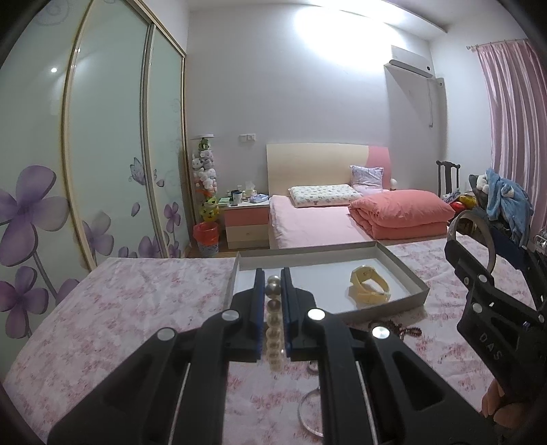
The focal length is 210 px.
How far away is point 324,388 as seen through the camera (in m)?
0.04

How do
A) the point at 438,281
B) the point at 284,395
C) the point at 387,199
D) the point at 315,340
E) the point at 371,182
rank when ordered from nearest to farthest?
the point at 315,340 < the point at 284,395 < the point at 438,281 < the point at 387,199 < the point at 371,182

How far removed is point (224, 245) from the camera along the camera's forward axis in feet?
7.19

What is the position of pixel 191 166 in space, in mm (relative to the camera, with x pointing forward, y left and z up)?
(2153, 908, 633)

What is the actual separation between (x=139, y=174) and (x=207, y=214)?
0.95 metres

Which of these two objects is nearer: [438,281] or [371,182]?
[438,281]

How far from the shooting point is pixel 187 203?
217.2 centimetres

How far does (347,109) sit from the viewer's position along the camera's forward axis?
207.2 cm

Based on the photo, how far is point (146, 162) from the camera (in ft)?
4.24

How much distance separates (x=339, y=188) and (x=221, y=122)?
4.763ft

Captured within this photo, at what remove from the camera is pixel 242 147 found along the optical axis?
2.16m

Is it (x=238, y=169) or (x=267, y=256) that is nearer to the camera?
(x=267, y=256)

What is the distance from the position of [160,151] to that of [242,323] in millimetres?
1826

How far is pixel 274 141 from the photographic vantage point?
215.9cm

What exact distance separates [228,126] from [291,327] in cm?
233.0

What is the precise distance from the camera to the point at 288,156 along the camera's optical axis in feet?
7.08

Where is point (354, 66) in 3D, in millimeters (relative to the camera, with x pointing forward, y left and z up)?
(1887, -995, 1911)
